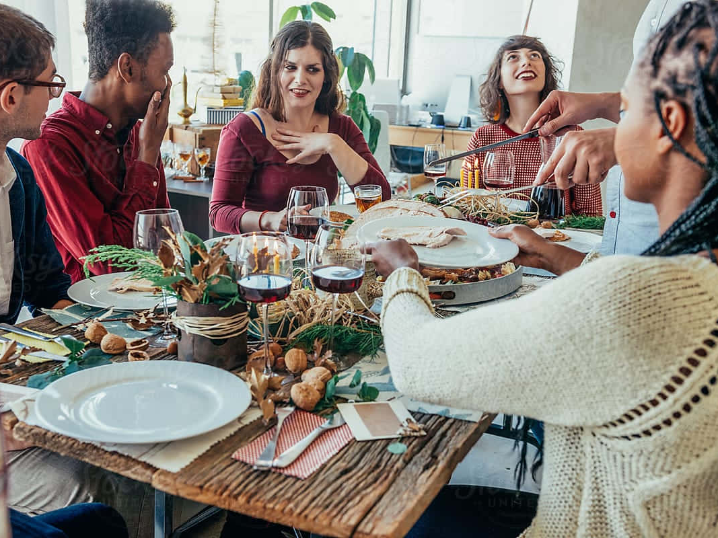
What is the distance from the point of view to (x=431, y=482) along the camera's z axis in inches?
33.8

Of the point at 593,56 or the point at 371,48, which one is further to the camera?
the point at 371,48

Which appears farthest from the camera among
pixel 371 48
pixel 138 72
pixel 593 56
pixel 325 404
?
pixel 371 48

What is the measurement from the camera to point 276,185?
2628mm

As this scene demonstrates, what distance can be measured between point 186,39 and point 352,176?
237 cm

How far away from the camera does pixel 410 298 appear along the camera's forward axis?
103 centimetres

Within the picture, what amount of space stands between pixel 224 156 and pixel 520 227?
138cm

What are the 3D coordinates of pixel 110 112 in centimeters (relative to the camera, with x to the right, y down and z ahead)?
(-81, -51, 226)

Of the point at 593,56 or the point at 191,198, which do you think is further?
the point at 593,56

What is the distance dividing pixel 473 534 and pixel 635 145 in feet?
2.48

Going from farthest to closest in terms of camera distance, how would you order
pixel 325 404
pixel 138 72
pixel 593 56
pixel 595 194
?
pixel 593 56 → pixel 595 194 → pixel 138 72 → pixel 325 404

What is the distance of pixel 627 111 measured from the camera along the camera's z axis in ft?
2.99

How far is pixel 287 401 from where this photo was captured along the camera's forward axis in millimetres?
1064

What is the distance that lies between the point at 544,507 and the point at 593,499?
0.07 meters

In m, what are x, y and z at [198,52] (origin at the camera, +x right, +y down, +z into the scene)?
(-1.04, -1.41, 4.50)

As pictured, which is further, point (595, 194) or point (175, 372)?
point (595, 194)

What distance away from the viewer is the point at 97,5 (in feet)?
7.28

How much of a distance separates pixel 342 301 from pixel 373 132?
338cm

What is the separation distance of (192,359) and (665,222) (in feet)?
2.44

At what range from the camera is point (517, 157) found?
3.39 metres

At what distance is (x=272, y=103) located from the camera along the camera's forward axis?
106 inches

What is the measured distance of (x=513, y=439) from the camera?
2.46 m

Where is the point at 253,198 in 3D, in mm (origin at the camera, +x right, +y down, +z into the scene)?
(-405, -270, 2663)
